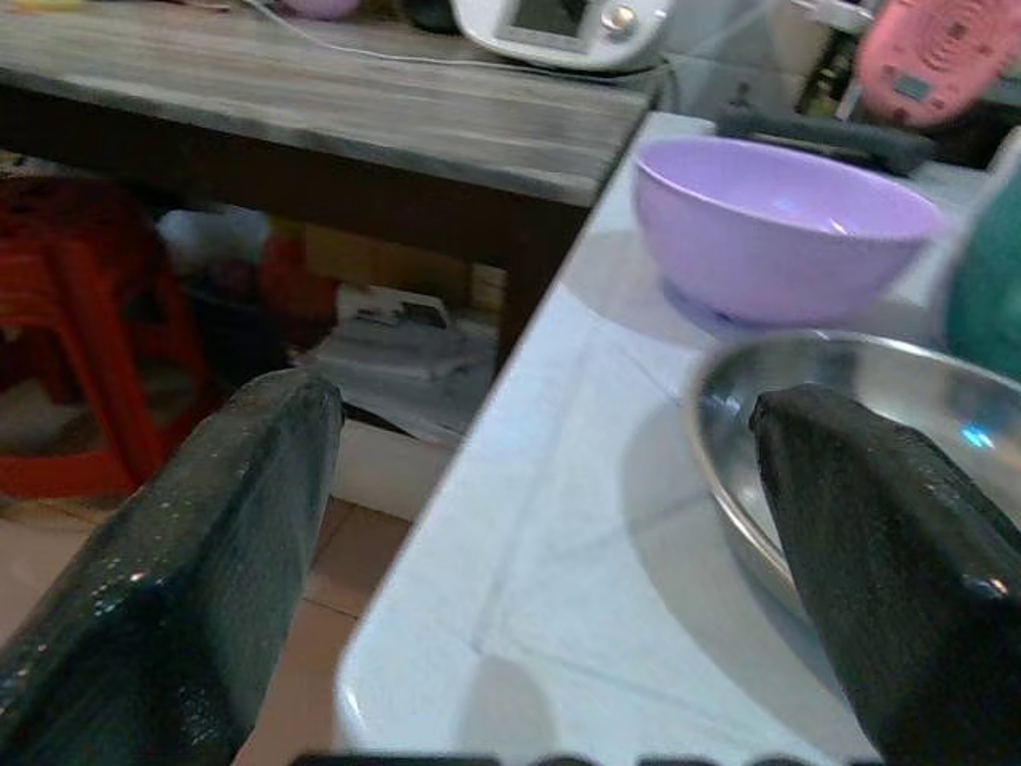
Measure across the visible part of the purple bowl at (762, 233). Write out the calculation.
True size ~ 11.8 cm
Edge pixels: (637, 209), (908, 263)
Apparent size = sqrt((908 - 637)**2 + (263 - 209)**2) = 276 px
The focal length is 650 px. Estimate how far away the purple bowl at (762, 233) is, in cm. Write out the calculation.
Depth = focal length * true size / apparent size = 650 * 11.8 / 276 = 27.8 cm
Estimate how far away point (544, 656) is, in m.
0.157
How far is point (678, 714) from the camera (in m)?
0.149
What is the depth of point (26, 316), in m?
0.871
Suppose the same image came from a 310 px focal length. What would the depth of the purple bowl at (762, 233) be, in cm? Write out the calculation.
Depth = focal length * true size / apparent size = 310 * 11.8 / 276 = 13.3 cm
